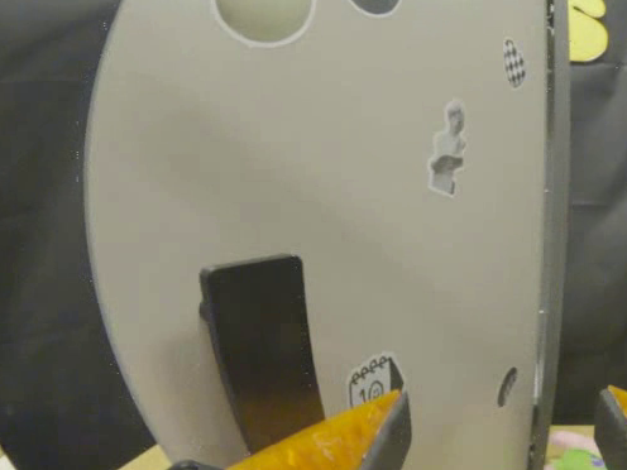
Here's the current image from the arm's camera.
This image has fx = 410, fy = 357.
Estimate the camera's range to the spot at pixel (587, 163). 0.748 m
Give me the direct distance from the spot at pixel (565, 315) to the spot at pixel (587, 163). 0.423 m
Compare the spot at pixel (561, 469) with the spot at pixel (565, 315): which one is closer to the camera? The spot at pixel (561, 469)
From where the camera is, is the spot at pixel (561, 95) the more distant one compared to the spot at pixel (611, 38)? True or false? False
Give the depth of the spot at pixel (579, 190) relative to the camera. 0.763 m
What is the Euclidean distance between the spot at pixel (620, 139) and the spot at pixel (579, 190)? 0.174 m
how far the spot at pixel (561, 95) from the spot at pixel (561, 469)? 0.685 m
